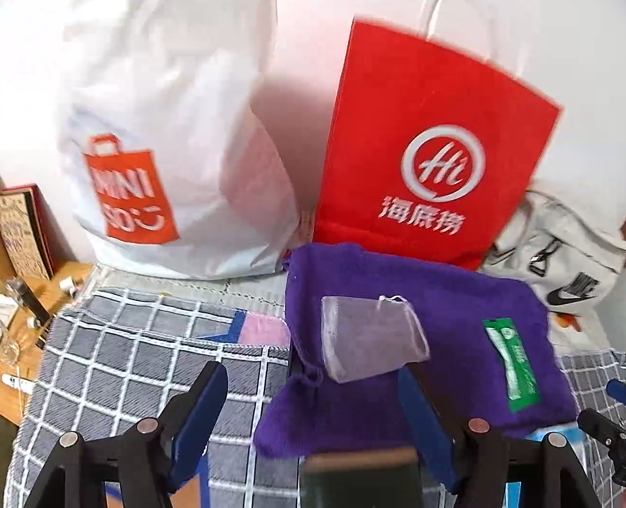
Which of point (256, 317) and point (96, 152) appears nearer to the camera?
point (96, 152)

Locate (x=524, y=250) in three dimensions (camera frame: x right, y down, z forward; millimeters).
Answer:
(296, -15, 339)

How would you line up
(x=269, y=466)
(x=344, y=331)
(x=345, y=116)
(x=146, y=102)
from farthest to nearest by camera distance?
(x=344, y=331), (x=345, y=116), (x=269, y=466), (x=146, y=102)

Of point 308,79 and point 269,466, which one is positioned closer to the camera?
point 269,466

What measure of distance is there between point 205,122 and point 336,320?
212 millimetres

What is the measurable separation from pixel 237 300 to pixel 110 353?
14.5 centimetres

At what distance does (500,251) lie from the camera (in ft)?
1.17

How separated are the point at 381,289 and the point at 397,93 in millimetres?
208

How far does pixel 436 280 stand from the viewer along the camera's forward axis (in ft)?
1.10

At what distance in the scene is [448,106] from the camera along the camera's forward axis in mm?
222

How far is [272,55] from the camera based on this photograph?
0.29 meters

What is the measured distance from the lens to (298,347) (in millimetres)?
235

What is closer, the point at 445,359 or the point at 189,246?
the point at 189,246

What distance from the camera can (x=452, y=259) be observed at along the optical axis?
343mm

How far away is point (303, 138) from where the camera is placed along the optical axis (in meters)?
0.36

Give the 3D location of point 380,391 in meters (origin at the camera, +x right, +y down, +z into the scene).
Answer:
(0.062, 0.124, 0.243)

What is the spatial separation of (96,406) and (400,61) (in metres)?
0.40

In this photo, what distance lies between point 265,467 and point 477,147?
341 mm

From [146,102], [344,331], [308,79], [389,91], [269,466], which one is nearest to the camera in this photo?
[146,102]

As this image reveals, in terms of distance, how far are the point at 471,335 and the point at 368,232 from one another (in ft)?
0.58

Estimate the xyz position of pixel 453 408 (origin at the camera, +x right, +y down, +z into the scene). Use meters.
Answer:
(0.045, 0.048, 0.076)

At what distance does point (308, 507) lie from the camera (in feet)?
0.43

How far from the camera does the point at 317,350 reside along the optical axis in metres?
0.26
